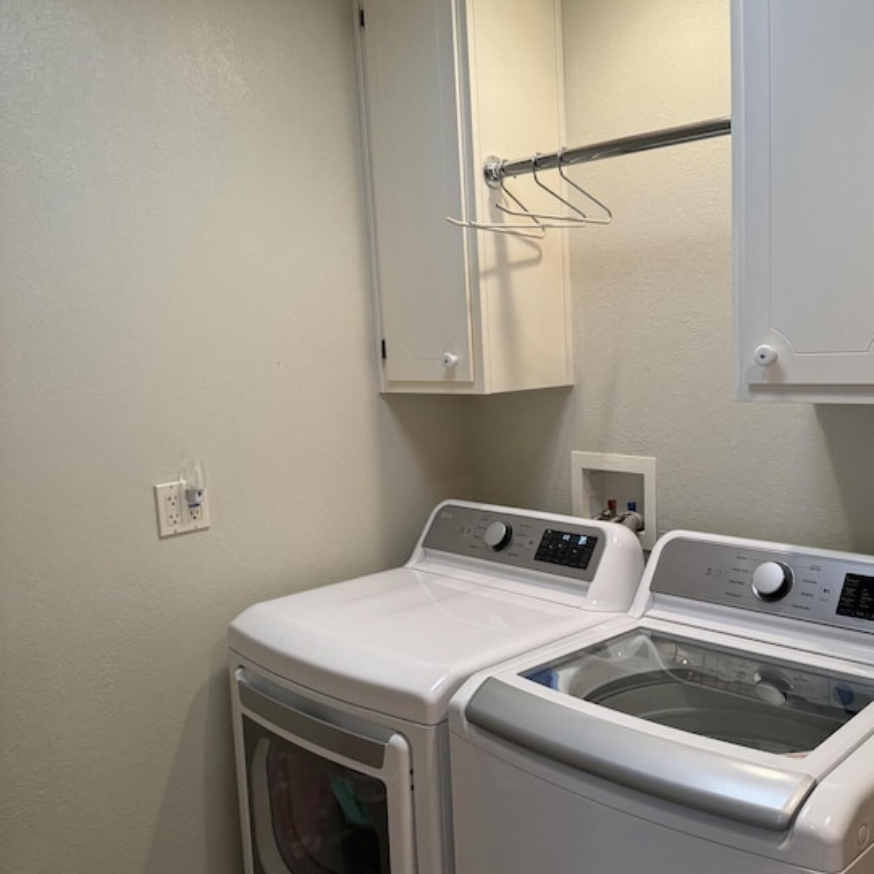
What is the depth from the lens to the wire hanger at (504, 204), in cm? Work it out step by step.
Edge pixels: (446, 218), (547, 232)
Actual size across the view: about 22.8 cm
Apparent size = sqrt((547 - 446)^2 + (232 - 218)^2) = 102 px
Focal length: about 960 px
Depth = focal length * actual size / apparent size = 960 * 22.8 / 102 = 214.6 cm
